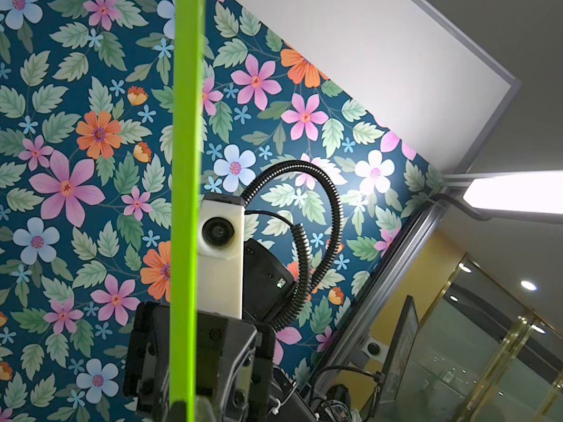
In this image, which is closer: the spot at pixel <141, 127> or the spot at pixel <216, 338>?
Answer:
The spot at pixel <216, 338>, I think.
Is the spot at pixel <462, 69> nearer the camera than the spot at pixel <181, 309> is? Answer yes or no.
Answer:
no
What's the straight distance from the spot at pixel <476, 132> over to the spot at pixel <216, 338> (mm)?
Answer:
About 856mm apart.
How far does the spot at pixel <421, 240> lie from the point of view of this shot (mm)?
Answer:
It's about 851mm away.
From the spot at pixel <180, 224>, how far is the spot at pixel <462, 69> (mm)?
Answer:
About 959mm, straight-line.
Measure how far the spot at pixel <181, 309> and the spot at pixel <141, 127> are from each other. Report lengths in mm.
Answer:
approx 656mm
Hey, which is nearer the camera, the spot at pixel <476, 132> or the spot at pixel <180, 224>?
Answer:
The spot at pixel <180, 224>, it seems.
